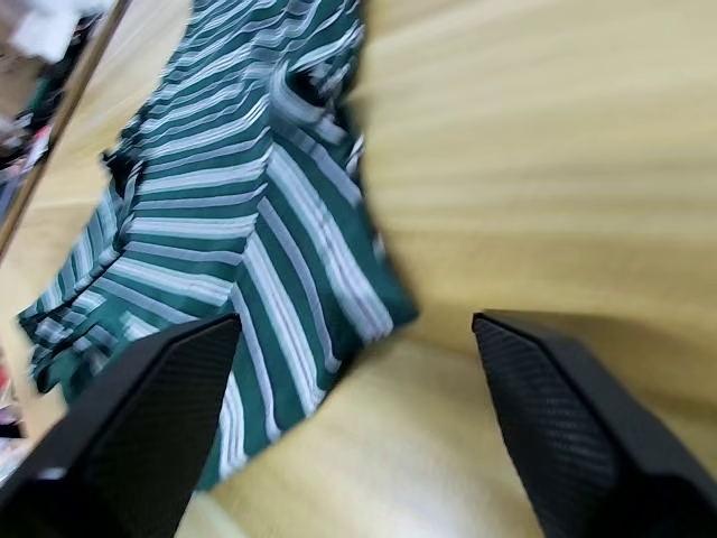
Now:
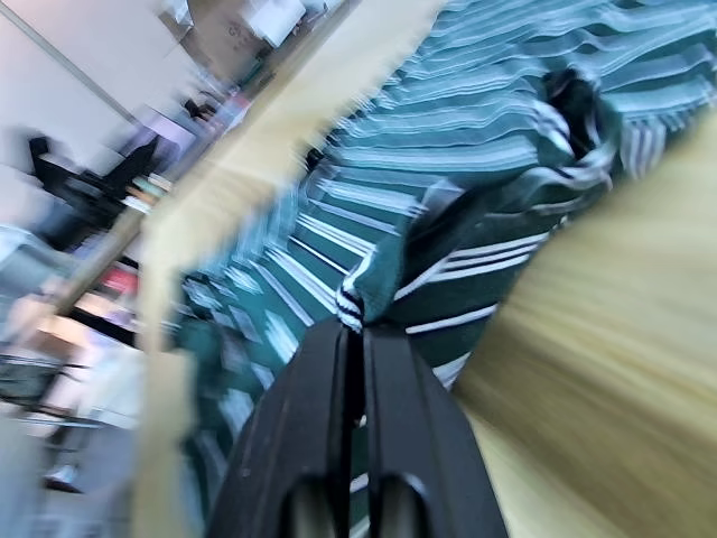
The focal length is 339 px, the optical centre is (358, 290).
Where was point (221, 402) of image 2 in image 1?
hidden
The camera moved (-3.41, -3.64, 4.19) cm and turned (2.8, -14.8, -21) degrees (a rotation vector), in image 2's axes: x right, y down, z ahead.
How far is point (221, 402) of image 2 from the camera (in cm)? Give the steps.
In image 1: hidden, so can't triangulate
Depth ~ 19.1 cm
